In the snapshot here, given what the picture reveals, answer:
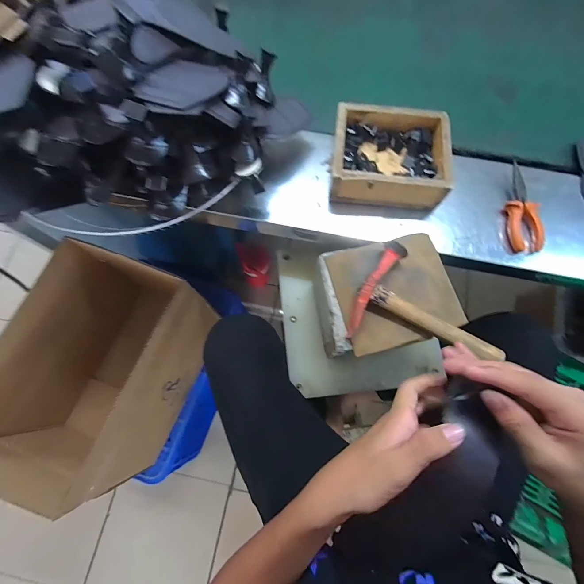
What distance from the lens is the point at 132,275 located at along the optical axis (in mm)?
874

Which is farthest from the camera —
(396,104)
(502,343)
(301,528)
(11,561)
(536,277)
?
(11,561)

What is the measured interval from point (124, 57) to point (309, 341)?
1.548 feet

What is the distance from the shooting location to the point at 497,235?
1.651 feet

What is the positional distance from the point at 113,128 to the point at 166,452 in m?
0.822

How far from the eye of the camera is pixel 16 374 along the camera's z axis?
66.4cm

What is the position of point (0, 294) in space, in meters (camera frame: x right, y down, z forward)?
(-1.337, 0.013, 1.403)

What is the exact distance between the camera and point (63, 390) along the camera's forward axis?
0.821 metres

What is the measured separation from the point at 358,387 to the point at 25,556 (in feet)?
4.418

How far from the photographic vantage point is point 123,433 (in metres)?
0.603

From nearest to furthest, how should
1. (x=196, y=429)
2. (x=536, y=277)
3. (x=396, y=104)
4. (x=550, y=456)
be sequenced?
(x=550, y=456)
(x=536, y=277)
(x=396, y=104)
(x=196, y=429)

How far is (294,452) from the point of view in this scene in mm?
440

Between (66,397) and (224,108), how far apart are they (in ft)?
2.865

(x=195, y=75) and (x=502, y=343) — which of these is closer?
(x=195, y=75)

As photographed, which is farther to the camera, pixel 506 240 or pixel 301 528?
pixel 506 240

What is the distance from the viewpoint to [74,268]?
72.4 cm

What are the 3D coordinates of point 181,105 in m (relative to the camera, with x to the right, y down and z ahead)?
(-0.122, -0.206, 0.337)

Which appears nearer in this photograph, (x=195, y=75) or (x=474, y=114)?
(x=195, y=75)

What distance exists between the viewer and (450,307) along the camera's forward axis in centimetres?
44.2

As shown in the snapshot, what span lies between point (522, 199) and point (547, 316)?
39.43 inches

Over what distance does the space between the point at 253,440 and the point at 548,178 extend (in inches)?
25.61

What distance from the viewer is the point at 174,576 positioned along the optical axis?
117.0 cm

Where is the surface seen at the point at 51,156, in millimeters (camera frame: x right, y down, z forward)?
(-282, -159, 359)
